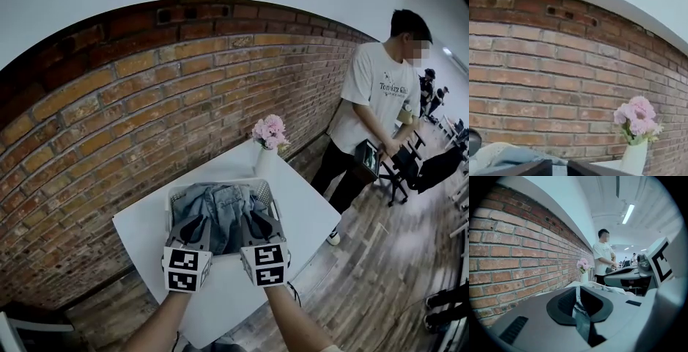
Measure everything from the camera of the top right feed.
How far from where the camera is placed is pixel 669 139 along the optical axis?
0.787 meters

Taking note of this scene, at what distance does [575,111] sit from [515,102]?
238mm

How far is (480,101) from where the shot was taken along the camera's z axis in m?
0.370

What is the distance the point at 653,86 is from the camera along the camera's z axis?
684 mm

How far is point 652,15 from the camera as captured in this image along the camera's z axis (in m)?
0.489

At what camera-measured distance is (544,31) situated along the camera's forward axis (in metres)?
0.455

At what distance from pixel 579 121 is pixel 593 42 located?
346 millimetres

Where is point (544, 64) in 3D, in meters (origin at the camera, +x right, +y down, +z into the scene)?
(-0.127, -0.091, 0.458)

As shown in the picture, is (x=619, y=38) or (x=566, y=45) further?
(x=619, y=38)

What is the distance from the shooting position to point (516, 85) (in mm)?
423

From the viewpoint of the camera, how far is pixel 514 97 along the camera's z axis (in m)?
0.418

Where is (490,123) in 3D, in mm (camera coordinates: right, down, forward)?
(-325, 126, 384)

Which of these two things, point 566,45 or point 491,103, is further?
point 566,45

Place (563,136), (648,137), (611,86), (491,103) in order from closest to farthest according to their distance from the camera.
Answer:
(648,137) < (491,103) < (563,136) < (611,86)

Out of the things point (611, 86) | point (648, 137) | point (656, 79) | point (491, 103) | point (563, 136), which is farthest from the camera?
point (656, 79)

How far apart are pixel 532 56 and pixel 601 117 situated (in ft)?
1.271

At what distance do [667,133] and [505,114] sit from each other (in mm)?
1008

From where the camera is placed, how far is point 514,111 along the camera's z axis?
41.9cm

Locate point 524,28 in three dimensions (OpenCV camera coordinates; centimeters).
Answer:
(-19.7, -22.8, 42.7)

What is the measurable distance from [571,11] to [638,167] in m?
0.611

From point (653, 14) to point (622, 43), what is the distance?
19.7 centimetres

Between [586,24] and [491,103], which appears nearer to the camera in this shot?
[491,103]

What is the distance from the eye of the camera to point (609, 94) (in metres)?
0.566
